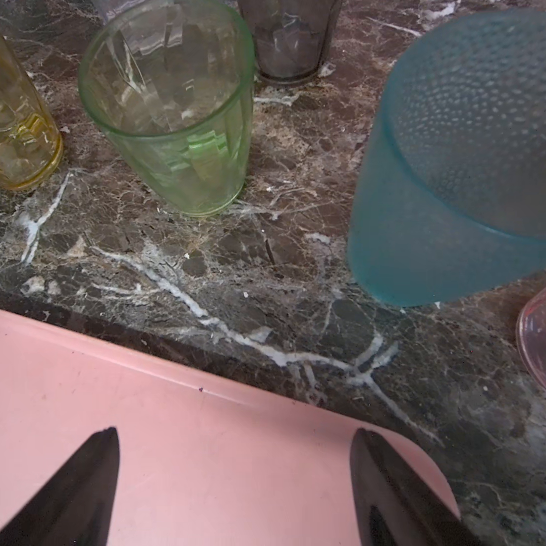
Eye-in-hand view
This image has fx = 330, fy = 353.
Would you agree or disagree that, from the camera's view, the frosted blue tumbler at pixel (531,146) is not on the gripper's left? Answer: Agree
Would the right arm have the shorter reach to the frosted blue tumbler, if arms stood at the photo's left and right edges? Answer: Yes
